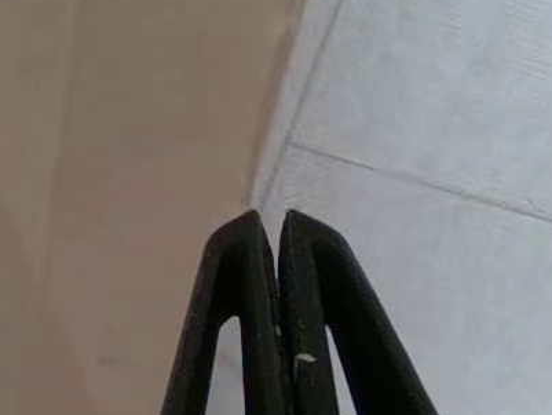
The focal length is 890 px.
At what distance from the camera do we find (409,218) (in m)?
0.408

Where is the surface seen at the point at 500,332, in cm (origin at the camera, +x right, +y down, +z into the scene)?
(10.9, 6.3, 44.6)

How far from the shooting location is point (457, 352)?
0.456m

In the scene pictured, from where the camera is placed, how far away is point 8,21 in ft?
0.683

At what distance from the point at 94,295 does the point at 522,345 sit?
27.1cm

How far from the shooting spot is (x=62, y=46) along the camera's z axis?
0.693 ft

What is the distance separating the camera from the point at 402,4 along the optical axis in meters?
0.347

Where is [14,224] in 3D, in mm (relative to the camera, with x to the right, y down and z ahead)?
(-71, 5, 236)

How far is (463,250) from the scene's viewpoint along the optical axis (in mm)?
416

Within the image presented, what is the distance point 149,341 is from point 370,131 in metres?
0.163

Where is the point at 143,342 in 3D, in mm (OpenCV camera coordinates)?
(-39, 40, 254)

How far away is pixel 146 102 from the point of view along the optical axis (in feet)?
0.715

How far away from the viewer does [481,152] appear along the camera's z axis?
15.16 inches

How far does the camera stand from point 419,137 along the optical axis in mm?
382
